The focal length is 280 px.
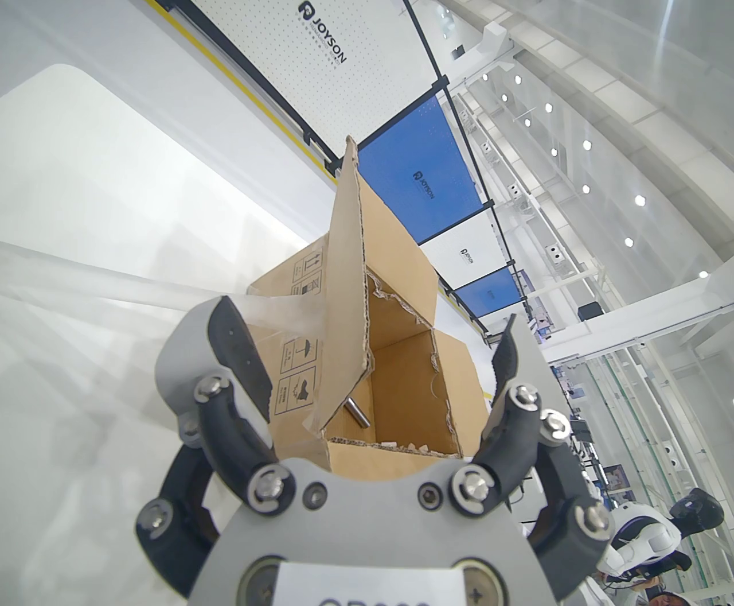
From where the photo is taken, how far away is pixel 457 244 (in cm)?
343.2

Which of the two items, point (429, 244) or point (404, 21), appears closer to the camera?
point (404, 21)

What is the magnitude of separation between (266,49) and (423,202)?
70.73 inches

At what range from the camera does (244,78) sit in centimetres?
180.4

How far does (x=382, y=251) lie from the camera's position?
0.425m

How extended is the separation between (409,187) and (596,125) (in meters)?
6.987

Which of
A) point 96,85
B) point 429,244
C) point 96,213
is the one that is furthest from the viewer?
point 429,244

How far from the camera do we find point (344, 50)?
1.741 meters

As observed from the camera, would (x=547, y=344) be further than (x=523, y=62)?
No

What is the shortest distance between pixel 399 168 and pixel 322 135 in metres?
0.736

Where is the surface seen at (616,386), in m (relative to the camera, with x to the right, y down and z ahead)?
(6.244, 2.182, 6.786)

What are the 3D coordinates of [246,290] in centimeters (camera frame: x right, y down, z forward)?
(-18.4, -1.8, 38.9)

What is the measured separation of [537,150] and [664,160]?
310.3 centimetres

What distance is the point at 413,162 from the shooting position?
8.119ft

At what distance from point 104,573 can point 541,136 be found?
10.022m

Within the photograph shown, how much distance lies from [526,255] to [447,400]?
24.187 feet

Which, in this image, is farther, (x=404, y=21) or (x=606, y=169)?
(x=606, y=169)

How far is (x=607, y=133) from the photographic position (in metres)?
6.100

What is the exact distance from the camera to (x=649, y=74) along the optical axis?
4.938m

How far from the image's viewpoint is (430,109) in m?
2.107

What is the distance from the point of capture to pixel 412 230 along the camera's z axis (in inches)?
125.02

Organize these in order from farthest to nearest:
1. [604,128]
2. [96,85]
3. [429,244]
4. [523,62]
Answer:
[523,62]
[604,128]
[429,244]
[96,85]

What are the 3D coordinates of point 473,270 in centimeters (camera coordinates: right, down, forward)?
(140.9, -46.3, 393.6)
